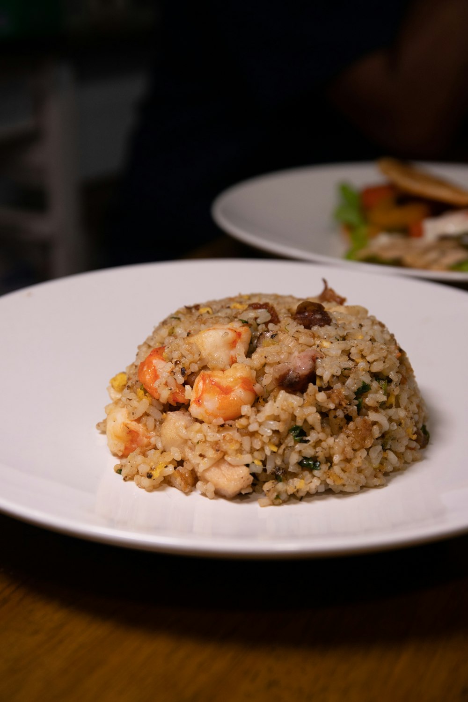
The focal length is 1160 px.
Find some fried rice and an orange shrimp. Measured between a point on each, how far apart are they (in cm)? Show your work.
Fried rice: at (266, 399), depth ~ 47.8 cm
Orange shrimp: at (157, 374), depth ~ 48.7 cm
Gap in the image plane ~ 4.7 cm
Depth gap = 48.7 - 47.8 = 0.9 cm
Total distance = sqrt(gap in the image plane**2 + depth gap**2) = sqrt(4.7**2 + 0.9**2) = 4.8 cm
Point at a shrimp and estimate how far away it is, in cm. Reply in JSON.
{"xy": [223, 394], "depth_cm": 47.0}
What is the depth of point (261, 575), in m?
0.444
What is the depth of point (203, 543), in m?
0.398
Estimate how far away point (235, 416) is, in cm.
47.1
